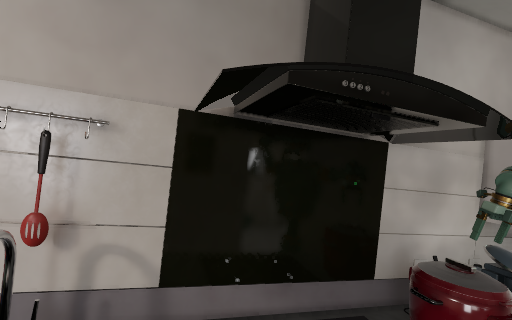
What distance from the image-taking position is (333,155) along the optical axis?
1.135 metres

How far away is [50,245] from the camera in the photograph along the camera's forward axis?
2.719ft

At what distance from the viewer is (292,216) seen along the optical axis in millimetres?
1083

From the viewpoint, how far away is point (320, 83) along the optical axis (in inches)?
22.90

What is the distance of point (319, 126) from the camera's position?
3.482ft

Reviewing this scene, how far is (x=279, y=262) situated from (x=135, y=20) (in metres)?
0.999

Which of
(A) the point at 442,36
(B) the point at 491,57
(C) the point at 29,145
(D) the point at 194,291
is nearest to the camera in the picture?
(C) the point at 29,145

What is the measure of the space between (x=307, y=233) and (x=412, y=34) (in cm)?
80.0

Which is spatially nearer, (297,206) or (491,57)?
(297,206)

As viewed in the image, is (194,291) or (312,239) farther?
(312,239)

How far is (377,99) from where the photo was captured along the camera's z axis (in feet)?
2.066

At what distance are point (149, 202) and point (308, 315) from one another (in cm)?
75.6

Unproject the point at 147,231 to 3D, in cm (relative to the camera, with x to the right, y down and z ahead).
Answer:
(-36.2, 23.9, 91.5)

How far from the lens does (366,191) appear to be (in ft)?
3.914

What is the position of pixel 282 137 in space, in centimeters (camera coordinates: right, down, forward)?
(10.3, -8.7, 106.1)

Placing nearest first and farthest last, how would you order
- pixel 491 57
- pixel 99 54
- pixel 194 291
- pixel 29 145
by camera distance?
1. pixel 29 145
2. pixel 99 54
3. pixel 194 291
4. pixel 491 57

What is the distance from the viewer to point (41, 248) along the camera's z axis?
0.822 metres

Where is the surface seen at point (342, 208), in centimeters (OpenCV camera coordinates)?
(36.5, 20.5, 115.6)

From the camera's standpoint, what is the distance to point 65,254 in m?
0.842

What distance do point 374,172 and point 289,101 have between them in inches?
27.18

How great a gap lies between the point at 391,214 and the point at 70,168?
4.160 ft

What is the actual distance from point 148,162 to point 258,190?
0.402m
